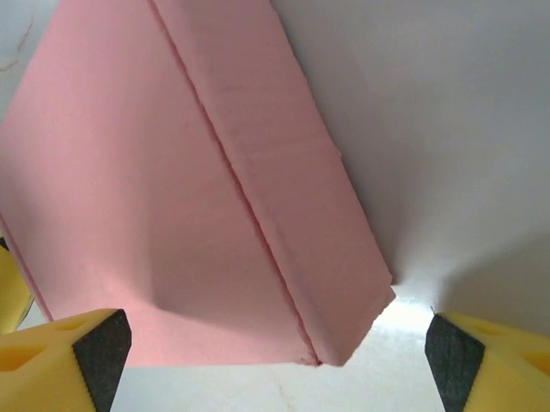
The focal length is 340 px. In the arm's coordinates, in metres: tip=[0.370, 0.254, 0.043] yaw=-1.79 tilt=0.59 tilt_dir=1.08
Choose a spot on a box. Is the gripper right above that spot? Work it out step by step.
Box: pixel (197, 214)
Spot straight below the gripper: (278, 326)
Gap right in the picture ≈ -0.015 m
Gap up in the picture ≈ 0.035 m
Picture right, in the arm's axes = (cos(yaw), sin(yaw)) = (cos(-1.79), sin(-1.79)) = (-0.217, -0.976)
Picture up, in the arm's axes = (-sin(yaw), cos(yaw)) = (0.976, -0.217)
Move = gap right × picture right + gap up × picture up = -0.015 × (-0.217, -0.976) + 0.035 × (0.976, -0.217) = (0.037, 0.007) m
New position = tip + move = (0.370, 0.254) + (0.037, 0.007) = (0.407, 0.261) m
Length of the move = √(0.037² + 0.007²) = 0.038 m
Lined up (within 0.02 m)? 0.038 ≥ 0.02, so no
